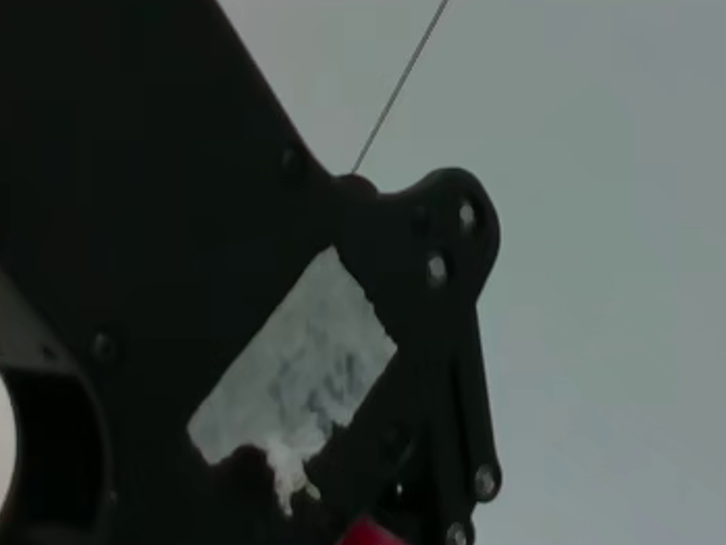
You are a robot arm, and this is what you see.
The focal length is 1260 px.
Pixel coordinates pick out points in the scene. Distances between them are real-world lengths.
From point (623, 344) to point (591, 496) it is 4.8cm.
The extra depth of point (672, 496) over point (202, 319) is 26.1cm.
From the camera's viewpoint, the farther of point (623, 344) and point (358, 273) is point (623, 344).
From the viewpoint of this photo, point (504, 121) is 42.1cm away.
The distance from the camera to point (167, 90) is 10.3cm.
From the viewpoint of this photo, point (591, 496) is 38.7cm away.
